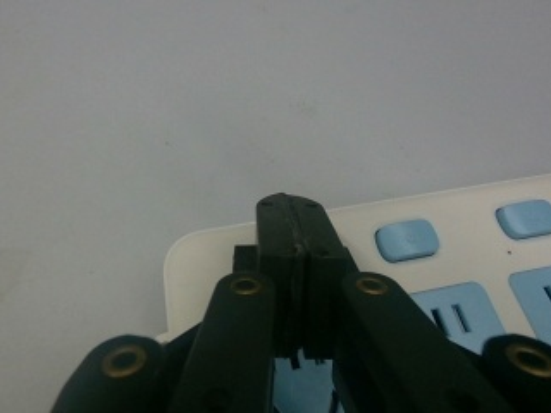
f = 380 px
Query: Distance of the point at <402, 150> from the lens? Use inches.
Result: 6.8 inches
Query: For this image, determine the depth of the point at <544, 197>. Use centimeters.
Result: 13.0 centimeters
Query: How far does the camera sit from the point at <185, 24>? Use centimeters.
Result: 20.2 centimeters
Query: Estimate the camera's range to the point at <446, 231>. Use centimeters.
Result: 12.0 centimeters
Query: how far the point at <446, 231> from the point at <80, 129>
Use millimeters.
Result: 154 millimeters
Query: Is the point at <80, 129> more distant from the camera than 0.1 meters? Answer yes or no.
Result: yes
